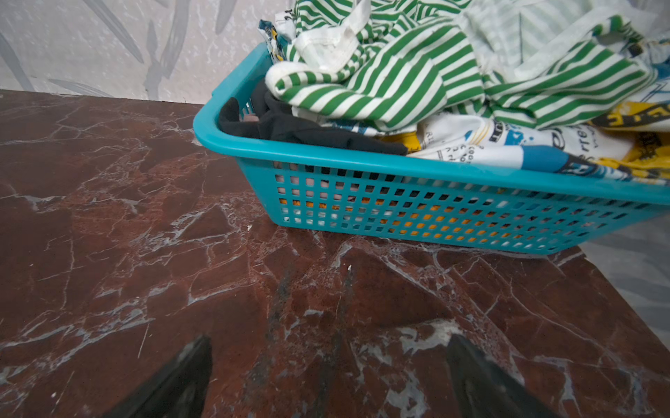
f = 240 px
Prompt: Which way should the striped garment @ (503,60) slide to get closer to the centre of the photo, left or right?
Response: left

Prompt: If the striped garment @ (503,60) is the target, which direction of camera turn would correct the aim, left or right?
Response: right

